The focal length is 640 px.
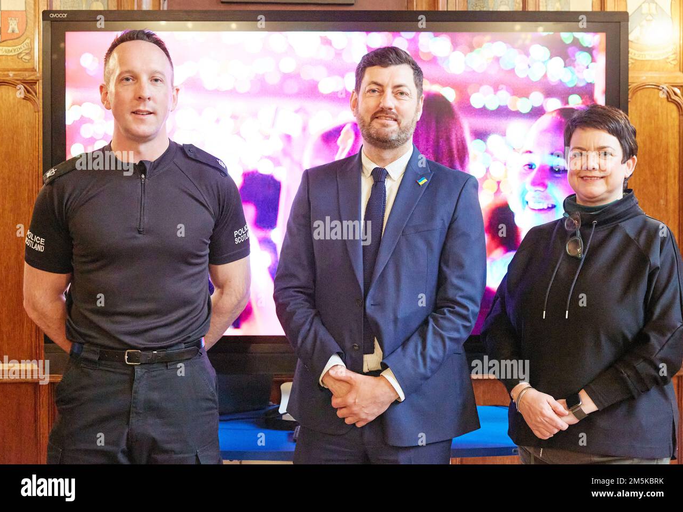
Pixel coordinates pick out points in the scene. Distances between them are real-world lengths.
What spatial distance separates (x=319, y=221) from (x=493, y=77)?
47.2 inches

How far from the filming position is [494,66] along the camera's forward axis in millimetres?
2786

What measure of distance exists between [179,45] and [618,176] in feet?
6.14

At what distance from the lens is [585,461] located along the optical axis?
1941 mm

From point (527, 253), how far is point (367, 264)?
22.5 inches

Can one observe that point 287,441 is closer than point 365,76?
No

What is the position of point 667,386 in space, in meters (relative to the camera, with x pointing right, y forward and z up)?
(1.01, 1.97, -0.40)

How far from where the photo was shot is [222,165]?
217cm

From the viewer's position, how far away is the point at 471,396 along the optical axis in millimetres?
2093

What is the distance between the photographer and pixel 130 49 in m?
2.07

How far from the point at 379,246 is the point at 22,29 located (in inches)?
84.9

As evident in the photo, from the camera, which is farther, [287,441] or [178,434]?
[287,441]

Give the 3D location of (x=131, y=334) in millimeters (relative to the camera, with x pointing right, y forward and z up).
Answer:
(-634, 1931, -237)

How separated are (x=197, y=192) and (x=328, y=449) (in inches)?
36.1

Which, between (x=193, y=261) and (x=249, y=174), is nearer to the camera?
(x=193, y=261)

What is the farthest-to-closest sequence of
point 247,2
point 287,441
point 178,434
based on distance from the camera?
1. point 247,2
2. point 287,441
3. point 178,434

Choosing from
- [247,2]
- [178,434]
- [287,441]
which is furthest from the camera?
[247,2]

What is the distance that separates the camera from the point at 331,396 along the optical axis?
6.65 feet

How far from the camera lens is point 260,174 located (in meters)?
2.79

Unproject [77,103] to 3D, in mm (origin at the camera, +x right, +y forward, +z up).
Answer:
(-1132, 2749, 655)

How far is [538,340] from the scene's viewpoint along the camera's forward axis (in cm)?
204

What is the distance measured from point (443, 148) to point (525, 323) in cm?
99

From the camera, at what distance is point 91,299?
1.97 meters
